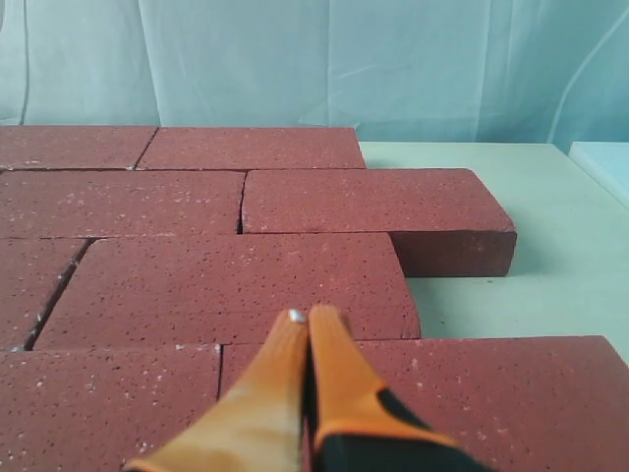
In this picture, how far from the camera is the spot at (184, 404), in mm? approx. 255 mm
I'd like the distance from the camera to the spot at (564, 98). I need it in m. approx. 0.723 m
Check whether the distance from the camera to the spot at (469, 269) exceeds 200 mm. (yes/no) yes
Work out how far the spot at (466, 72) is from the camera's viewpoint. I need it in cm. approx. 69.5 cm
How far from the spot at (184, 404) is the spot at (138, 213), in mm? approx. 209 mm
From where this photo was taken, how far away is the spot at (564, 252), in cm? approx. 47.2 cm
